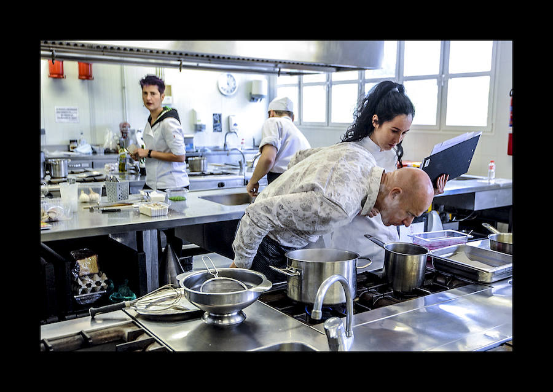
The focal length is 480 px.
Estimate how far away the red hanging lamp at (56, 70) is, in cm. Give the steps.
Endpoints: (56, 60), (56, 78)
True size ≈ 29.9 cm
Apparent size = 78 - 60 = 18 px
Depth = focal length * true size / apparent size = 480 * 29.9 / 18 = 797.3 cm
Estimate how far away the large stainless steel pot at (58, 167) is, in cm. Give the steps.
Endpoints: (46, 166), (68, 166)
True size ≈ 22.7 cm
Apparent size = 68 - 46 = 22 px
Depth = focal length * true size / apparent size = 480 * 22.7 / 22 = 495.3 cm
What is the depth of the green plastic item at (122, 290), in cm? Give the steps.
Endpoints: (110, 300), (131, 289)
True size ≈ 14.6 cm
Apparent size = sqrt((131 - 110)^2 + (300 - 289)^2) = 24 px
Depth = focal length * true size / apparent size = 480 * 14.6 / 24 = 292.0 cm
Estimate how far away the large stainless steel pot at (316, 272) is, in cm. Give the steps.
Endpoints: (270, 267), (357, 272)
True size ≈ 29.8 cm
Apparent size = sqrt((357 - 270)^2 + (272 - 267)^2) = 87 px
Depth = focal length * true size / apparent size = 480 * 29.8 / 87 = 164.4 cm
